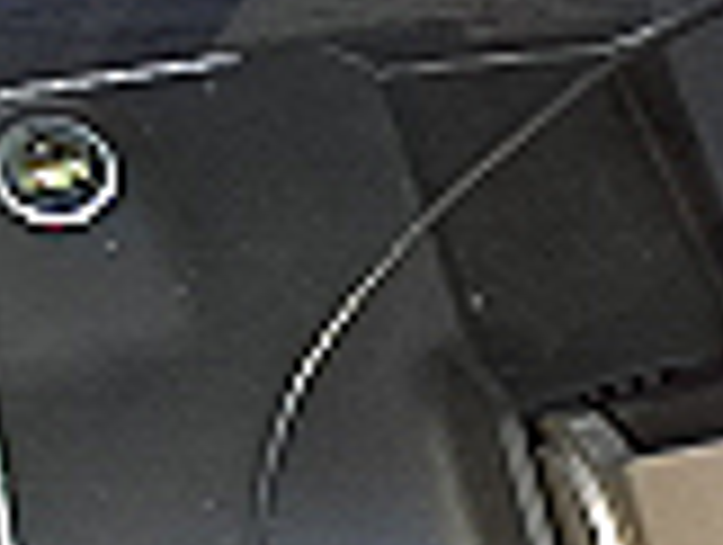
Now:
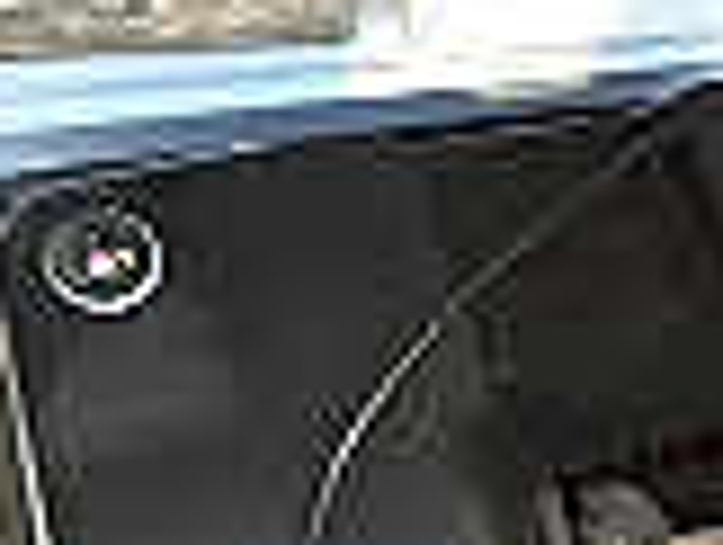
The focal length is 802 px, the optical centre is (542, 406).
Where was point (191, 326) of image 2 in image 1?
[147, 243]
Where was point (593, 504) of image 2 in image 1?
[556, 432]
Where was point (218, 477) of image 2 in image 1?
[174, 398]
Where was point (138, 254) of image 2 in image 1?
[92, 166]
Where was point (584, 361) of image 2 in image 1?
[553, 295]
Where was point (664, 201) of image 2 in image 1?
[640, 136]
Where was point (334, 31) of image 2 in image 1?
out of view
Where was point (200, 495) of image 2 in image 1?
[155, 415]
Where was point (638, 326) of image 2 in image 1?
[608, 261]
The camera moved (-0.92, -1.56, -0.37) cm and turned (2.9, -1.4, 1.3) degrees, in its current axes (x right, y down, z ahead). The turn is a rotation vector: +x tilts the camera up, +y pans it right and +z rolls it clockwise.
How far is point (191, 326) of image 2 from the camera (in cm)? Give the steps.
Match in image 1: (147, 243)
Lens distortion: small
With the camera's turn undone = (147, 243) rotated by (-2.9, 1.4, -1.3) degrees = (171, 295)
Shift in y = 295 - 326 = -31 px
Pixels from centre = 295 - 406 = -111 px
Depth = (focal length × move down - pixels from centre × move ahead) / shift = (802 × (-1.56) - (-111) × (-0.37)) / (-31) = (-1251.12 - 41.07) / (-31) = -1292.19 / (-31) = 41.7 cm
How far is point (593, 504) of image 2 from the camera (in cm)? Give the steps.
Match in image 1: (556, 432)
Lens distortion: small
With the camera's turn undone = (556, 432) rotated by (-2.9, 1.4, -1.3) degrees = (577, 472)
Shift in y = 472 - 504 = -32 px
Pixels from centre = 472 - 406 = 66 px
Depth = (focal length × move down - pixels from centre × move ahead) / shift = (802 × (-1.56) - 66 × (-0.37)) / (-32) = (-1251.12 - (-24.42)) / (-32) = -1226.7 / (-32) = 38.3 cm
